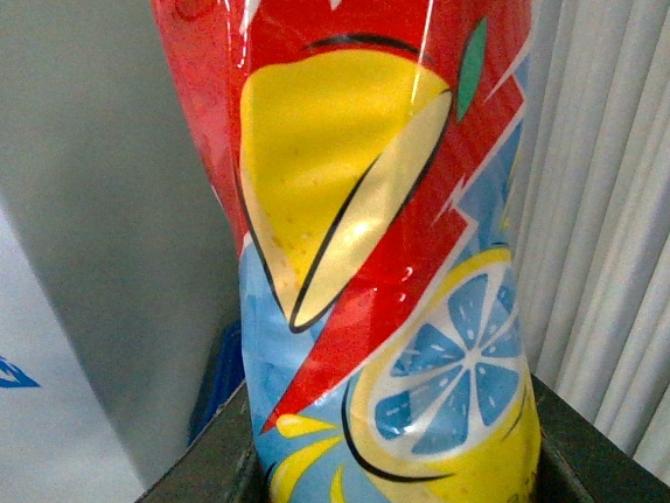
Prompt: Need to know how much deeper the point at 65,456 is than the point at 293,205.
[a] 25.0 in
[b] 12.1 in
Response: b

Prompt: Need to know how much deeper the point at 604,221 is than the point at 320,82.
[a] 13.7 in
[b] 27.9 in
[c] 6.7 in
[d] 3.3 in
Response: a

Prompt: Tell me how far into the scene the point at 417,340 sits, measured from the camera.
[a] 2.5 in
[b] 7.6 in
[c] 4.3 in
[d] 13.3 in
Response: a

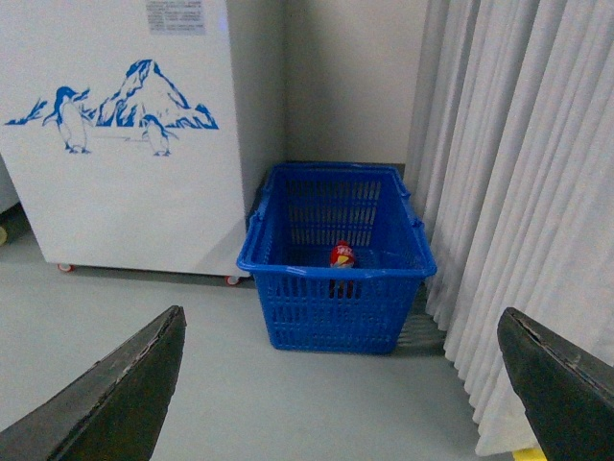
Prompt: Need to know how much deeper the point at 314,19 is than the point at 92,433.
[a] 38.1 in
[b] 70.8 in
Response: a

Prompt: Tell me how far into the scene the point at 549,217 sits, measured from the camera.
[a] 17.2 in
[b] 7.9 in
Response: a

